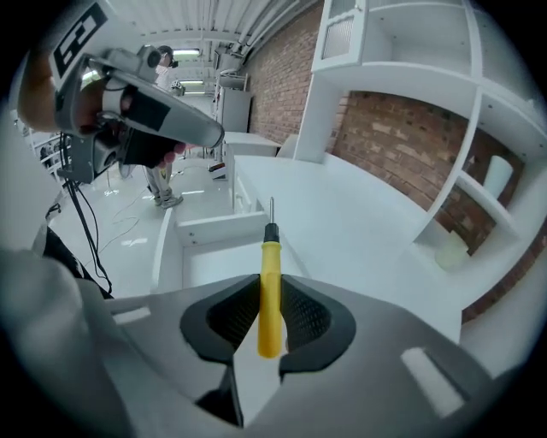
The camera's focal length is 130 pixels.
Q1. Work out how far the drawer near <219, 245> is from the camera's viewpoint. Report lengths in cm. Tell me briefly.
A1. 34.9 centimetres or so.

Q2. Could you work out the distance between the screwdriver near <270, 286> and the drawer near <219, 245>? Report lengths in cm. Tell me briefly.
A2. roughly 28.5 centimetres

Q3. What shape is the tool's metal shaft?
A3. It is a thin, straight rod.

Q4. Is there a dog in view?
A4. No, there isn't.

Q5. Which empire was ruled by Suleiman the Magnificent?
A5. The Ottoman Empire.

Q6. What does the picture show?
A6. A gripper holds a yellow-handled screwdriver near an open drawer in a white desk with shelves, with a brick-patterned wall behind and a person in the background.

